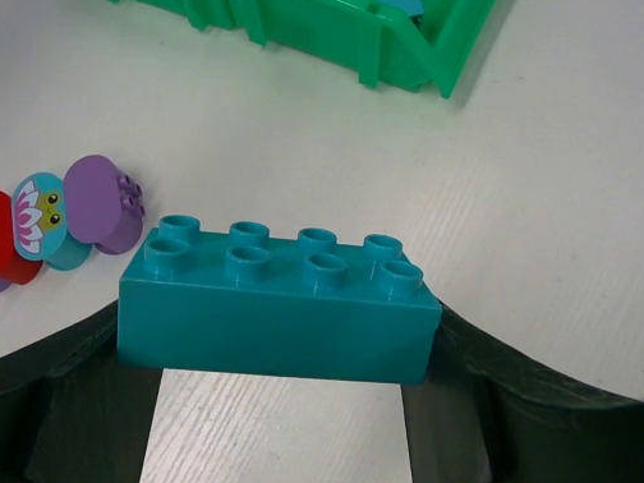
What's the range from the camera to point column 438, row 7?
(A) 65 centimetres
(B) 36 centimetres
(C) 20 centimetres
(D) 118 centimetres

B

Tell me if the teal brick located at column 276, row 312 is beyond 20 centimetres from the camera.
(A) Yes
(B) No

B

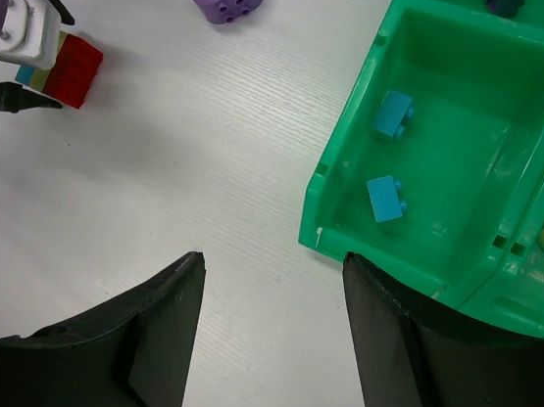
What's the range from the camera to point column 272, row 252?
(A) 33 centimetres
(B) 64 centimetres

A

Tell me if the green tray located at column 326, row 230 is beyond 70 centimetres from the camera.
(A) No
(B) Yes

A

